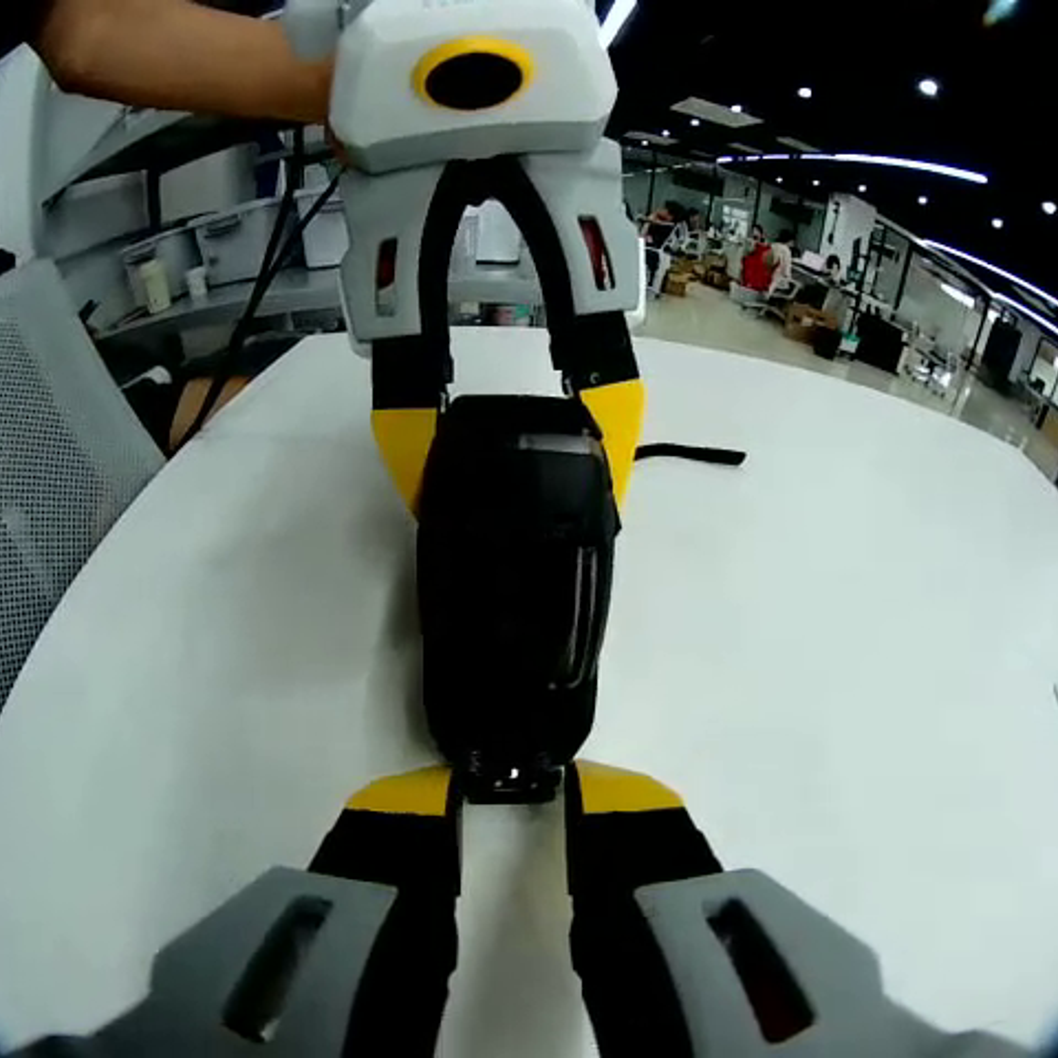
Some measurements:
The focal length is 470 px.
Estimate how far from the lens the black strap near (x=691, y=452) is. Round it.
10 inches
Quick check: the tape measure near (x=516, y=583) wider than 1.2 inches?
Yes
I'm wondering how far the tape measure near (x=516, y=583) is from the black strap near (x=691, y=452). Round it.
8 inches
